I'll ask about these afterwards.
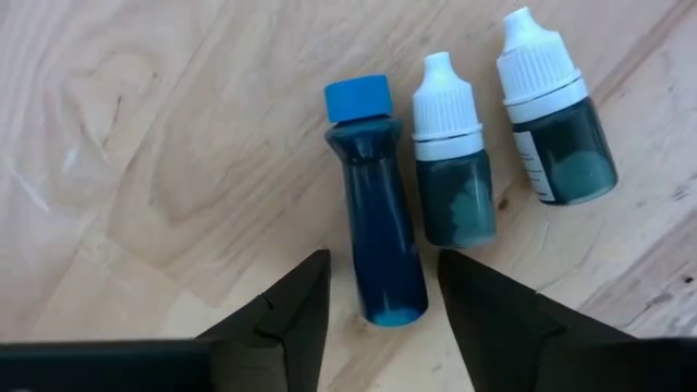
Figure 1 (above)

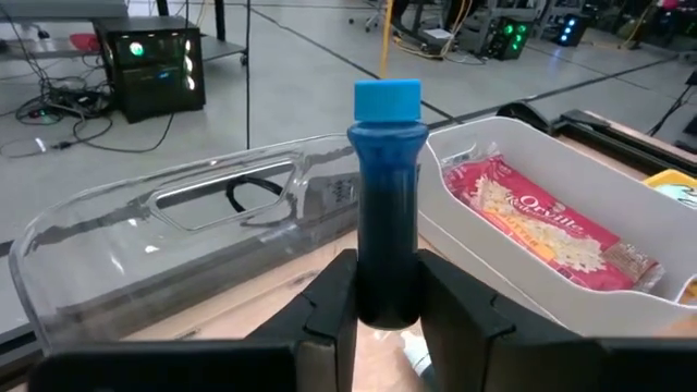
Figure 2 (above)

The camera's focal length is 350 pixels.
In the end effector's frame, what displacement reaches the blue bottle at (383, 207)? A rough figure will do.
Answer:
0 cm to the left; 2 cm up; 1 cm back.
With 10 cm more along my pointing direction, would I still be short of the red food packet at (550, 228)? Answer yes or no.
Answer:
Yes.
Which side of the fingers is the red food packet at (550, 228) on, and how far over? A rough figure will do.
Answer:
15 cm to the right.
